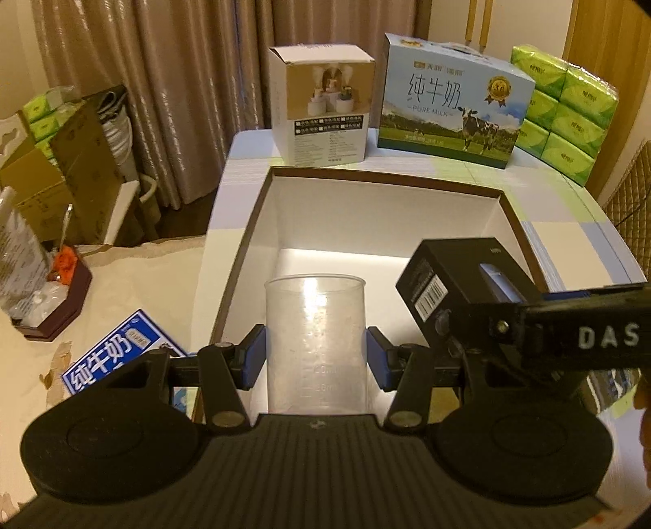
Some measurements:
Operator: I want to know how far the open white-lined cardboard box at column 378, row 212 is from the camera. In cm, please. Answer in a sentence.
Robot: The open white-lined cardboard box at column 378, row 212 lies at roughly 31.1 centimetres from the camera.
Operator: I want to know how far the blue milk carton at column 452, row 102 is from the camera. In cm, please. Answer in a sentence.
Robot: The blue milk carton at column 452, row 102 lies at roughly 43.6 centimetres from the camera.
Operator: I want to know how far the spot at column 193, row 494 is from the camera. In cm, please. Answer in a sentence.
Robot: The spot at column 193, row 494 lies at roughly 3.7 centimetres from the camera.
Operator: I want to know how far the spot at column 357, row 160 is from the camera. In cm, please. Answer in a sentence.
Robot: The spot at column 357, row 160 lies at roughly 49.3 centimetres from the camera.
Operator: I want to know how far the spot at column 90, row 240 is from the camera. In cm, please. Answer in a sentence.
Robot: The spot at column 90, row 240 lies at roughly 76.7 centimetres from the camera.
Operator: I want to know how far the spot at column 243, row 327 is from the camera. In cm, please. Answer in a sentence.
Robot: The spot at column 243, row 327 lies at roughly 22.5 centimetres from the camera.
